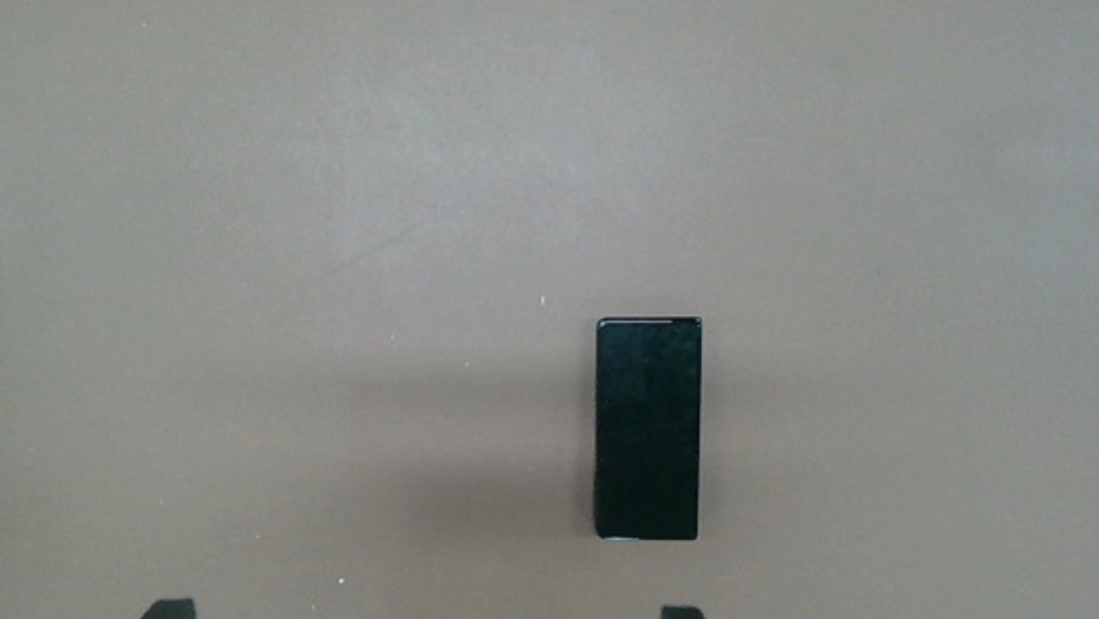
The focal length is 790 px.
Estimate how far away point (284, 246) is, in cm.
55.0
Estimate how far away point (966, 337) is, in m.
0.544
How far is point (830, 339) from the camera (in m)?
0.547
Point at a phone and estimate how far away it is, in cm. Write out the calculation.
Position in the image: (647, 356)
Edge pixels: (646, 538), (649, 319)
Apparent span = sqrt((649 - 646)^2 + (538 - 319)^2) = 219 px
Real span: about 15.5 cm
Distance from the camera = focal length * real span / apparent span = 790 * 15.5 / 219 = 55.9 cm
